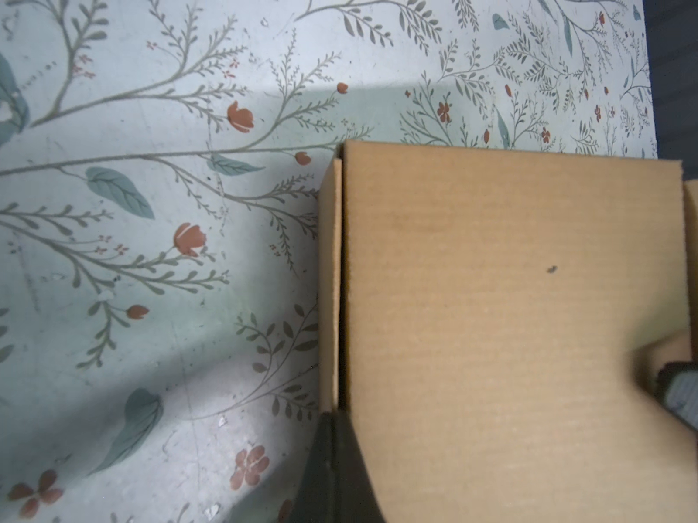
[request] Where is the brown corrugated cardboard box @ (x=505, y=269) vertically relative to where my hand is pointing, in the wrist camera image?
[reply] Looks like 3.9 cm up.
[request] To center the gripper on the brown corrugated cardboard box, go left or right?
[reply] My answer: right.
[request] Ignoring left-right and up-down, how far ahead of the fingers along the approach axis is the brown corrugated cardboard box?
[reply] 2.9 cm or so.
